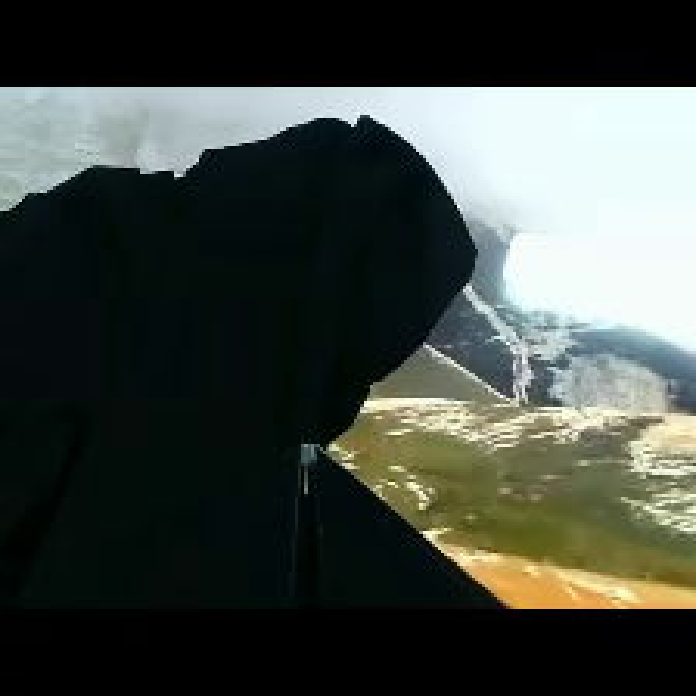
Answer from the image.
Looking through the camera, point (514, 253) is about 19 inches away.
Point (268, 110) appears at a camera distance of 23 inches.
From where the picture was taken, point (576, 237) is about 19 inches away.
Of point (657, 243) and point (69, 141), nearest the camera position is point (657, 243).
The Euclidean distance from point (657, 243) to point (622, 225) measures 1 inch.
